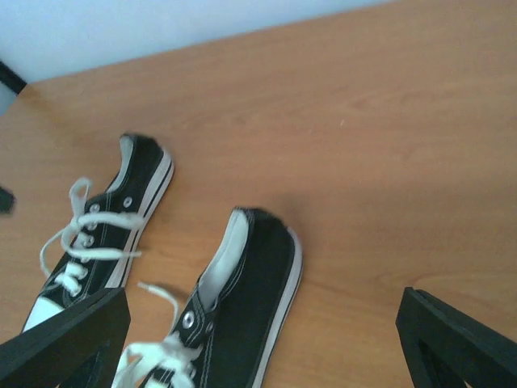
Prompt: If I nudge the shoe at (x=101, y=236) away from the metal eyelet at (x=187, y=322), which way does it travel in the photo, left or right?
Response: left

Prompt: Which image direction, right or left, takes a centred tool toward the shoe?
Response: left

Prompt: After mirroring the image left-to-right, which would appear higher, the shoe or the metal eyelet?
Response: the shoe

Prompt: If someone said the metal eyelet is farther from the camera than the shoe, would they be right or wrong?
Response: wrong

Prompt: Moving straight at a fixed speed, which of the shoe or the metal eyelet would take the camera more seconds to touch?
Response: the shoe

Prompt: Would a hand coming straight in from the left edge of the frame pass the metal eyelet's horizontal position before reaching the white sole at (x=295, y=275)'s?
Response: yes

